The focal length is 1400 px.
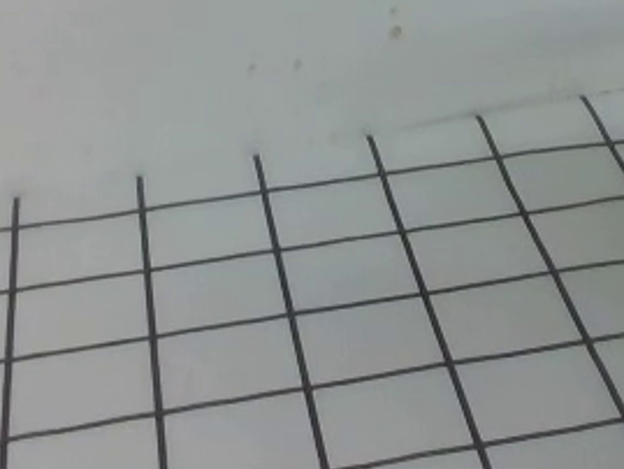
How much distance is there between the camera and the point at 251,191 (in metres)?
0.57

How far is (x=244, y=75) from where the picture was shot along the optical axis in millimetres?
566

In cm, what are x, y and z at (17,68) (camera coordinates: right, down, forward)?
(-11.2, -6.3, 54.4)

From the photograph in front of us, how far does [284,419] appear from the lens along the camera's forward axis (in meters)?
0.46

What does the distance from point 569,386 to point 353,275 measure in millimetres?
97

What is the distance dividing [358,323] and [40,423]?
112 millimetres

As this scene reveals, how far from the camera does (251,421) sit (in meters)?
0.46

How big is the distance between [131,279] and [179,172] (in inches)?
2.83

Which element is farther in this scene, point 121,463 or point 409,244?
point 409,244

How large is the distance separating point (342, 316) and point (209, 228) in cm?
7.8

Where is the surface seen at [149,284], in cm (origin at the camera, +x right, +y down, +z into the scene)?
(-5.9, 1.8, 52.3)

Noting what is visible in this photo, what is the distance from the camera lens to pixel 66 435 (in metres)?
0.46

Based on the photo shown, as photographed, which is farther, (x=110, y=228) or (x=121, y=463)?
(x=110, y=228)

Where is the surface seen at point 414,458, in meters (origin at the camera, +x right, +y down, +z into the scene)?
(0.032, 0.070, 0.439)

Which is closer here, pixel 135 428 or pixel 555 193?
pixel 135 428

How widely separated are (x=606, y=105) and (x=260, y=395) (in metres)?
0.23

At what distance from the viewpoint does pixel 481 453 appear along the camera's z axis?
17.29 inches

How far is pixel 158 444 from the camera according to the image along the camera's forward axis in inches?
17.83

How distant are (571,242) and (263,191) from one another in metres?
0.13

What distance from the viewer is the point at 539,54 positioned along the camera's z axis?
0.59 m

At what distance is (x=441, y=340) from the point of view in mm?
486
